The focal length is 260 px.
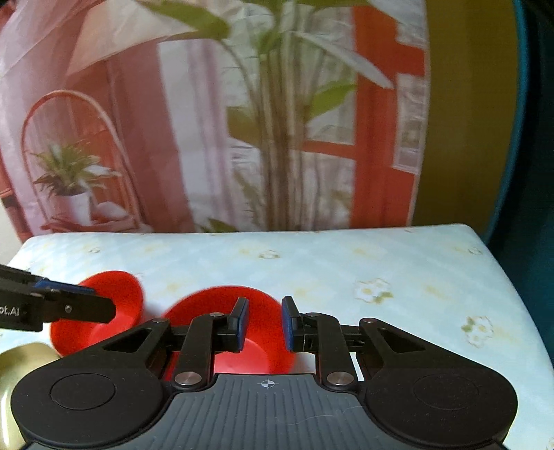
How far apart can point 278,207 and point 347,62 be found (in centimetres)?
26.1

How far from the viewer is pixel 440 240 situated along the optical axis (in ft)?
1.105

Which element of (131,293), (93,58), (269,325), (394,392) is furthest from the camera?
(93,58)

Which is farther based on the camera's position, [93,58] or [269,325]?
[93,58]

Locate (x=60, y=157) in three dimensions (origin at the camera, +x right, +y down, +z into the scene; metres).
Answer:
(-0.481, -0.197, 0.433)

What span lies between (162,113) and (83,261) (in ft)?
0.947

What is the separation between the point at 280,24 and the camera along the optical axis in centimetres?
25.7

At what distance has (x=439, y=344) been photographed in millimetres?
202

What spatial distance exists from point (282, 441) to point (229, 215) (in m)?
0.446

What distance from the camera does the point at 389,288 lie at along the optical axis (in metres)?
0.275

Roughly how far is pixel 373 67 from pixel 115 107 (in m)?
0.424

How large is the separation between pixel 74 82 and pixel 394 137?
0.583 m

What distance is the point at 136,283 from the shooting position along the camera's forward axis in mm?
241

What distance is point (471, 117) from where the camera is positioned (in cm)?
30.6

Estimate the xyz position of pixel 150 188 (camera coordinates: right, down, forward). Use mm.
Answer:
(-229, -105, 463)

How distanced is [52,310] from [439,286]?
0.394m

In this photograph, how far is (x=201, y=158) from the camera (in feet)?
1.341

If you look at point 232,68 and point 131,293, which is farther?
point 232,68

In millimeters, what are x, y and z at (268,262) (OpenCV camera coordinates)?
(1, 27, 338)

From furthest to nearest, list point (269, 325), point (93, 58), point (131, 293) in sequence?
point (93, 58), point (131, 293), point (269, 325)

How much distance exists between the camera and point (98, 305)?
0.169m

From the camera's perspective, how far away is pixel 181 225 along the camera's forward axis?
506 millimetres

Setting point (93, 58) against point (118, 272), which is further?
point (93, 58)
